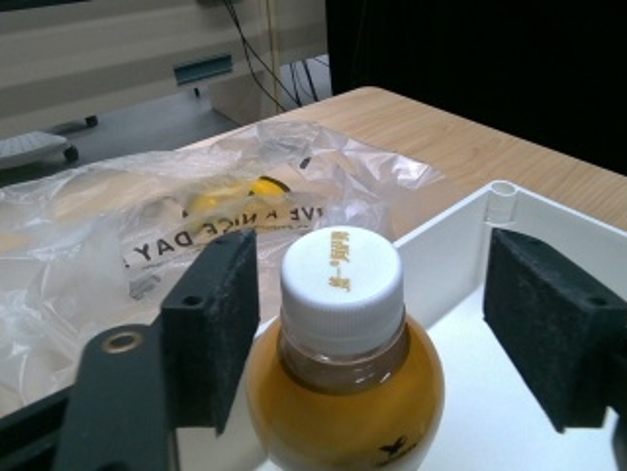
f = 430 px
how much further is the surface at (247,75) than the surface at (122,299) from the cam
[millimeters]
Roughly 1438 mm
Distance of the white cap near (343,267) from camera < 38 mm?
Nope
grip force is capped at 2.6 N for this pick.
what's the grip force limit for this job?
the grip force is capped at 2.6 N.
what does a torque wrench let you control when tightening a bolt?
it lets you control how much torque is applied to the bolt.
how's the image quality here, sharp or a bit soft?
a bit soft and grainy
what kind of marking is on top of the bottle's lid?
gold-coloured printed characters
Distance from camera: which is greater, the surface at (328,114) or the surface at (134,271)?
The surface at (328,114)
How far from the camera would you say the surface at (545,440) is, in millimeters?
Roughly 226 mm
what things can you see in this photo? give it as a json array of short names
["bottle", "plastic bag", "white tray", "wooden table", "black gripper fingers", "cables"]
